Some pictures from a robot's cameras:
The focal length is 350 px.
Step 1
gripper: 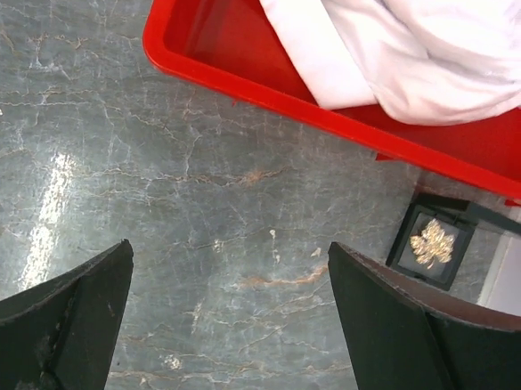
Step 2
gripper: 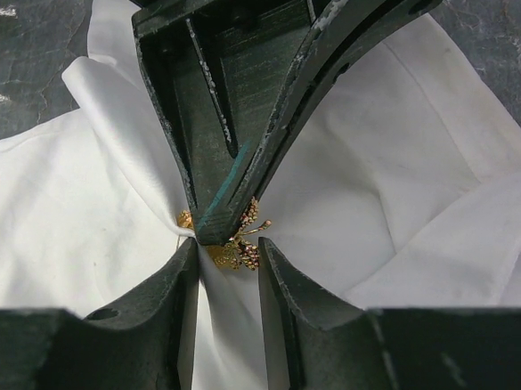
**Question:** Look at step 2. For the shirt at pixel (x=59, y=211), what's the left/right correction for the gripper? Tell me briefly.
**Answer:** Close to 10.8 cm left.

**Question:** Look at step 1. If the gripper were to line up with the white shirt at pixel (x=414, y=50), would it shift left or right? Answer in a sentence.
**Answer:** Pretty sure it's right.

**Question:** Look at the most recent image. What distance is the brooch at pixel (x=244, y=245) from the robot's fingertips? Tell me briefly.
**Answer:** Close to 1.4 cm.

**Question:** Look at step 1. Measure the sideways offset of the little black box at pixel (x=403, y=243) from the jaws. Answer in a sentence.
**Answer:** It comes to 16.8 cm right.

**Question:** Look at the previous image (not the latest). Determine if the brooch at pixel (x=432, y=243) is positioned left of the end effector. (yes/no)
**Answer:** No

